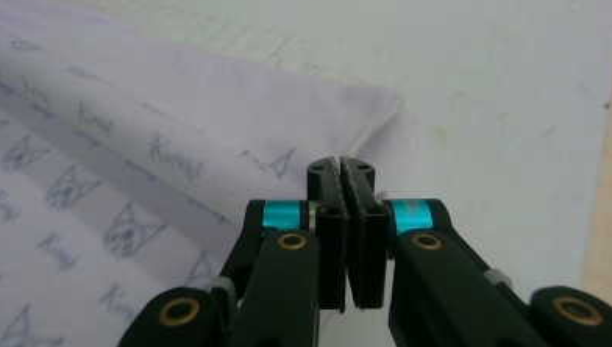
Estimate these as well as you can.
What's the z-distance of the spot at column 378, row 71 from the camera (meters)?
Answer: I'd say 0.218 m.
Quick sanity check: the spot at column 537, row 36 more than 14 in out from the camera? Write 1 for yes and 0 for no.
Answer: 0
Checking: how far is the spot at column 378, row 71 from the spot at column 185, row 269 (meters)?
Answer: Best guess: 0.163 m.
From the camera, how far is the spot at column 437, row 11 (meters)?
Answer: It's roughly 0.247 m from the lens.
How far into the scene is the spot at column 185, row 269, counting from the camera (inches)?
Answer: I'd say 5.7 in.
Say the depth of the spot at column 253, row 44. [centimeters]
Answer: Close to 25.0 cm.
